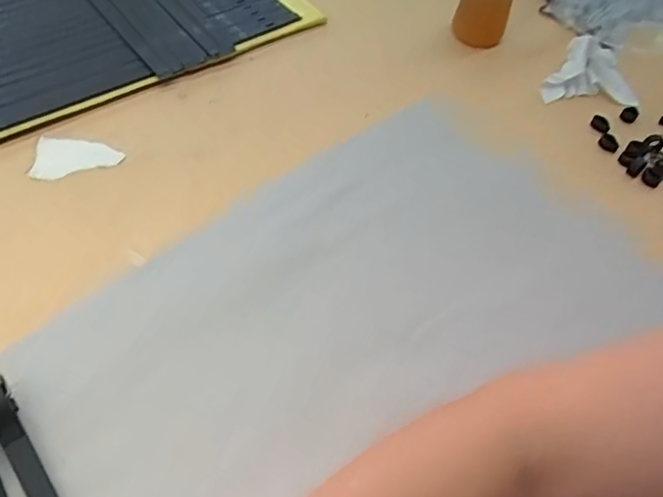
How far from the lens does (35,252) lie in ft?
1.48

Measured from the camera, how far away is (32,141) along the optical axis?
509mm

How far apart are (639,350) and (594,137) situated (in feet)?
1.43

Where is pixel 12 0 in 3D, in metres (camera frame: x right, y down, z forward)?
(-0.387, -0.302, 0.636)

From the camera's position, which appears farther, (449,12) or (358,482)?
(449,12)

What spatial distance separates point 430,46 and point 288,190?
39.3 centimetres

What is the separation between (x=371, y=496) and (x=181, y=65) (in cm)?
49.9

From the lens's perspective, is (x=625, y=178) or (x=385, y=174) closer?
(x=385, y=174)

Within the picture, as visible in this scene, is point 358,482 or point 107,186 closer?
point 358,482

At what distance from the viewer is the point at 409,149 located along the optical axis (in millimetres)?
484

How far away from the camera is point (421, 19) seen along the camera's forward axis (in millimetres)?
675

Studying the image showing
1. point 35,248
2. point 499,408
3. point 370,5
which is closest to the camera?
point 499,408

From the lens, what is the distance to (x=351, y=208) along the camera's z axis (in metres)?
0.49

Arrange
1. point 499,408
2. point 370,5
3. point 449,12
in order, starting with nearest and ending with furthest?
point 499,408 < point 449,12 < point 370,5

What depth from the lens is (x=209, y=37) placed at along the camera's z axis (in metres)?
0.61

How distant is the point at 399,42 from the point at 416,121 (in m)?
0.34

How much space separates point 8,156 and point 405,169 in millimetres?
375

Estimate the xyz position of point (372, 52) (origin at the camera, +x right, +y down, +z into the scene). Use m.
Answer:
(0.065, -0.316, 0.844)

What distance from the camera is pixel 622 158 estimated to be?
1.867 ft

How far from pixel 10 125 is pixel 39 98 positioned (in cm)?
4.7

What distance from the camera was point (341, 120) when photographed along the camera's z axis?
59.8cm

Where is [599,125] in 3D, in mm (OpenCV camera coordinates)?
(314, -144, 613)

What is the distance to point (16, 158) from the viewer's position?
49.6 cm
